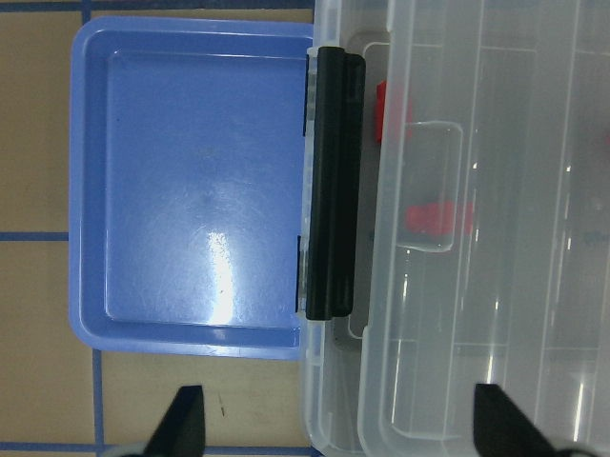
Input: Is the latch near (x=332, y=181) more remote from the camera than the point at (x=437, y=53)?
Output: nope
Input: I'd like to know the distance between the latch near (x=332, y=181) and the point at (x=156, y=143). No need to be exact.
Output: 0.25 m
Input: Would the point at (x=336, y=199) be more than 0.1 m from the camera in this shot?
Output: yep
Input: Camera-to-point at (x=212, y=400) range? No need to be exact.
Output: 0.48 m
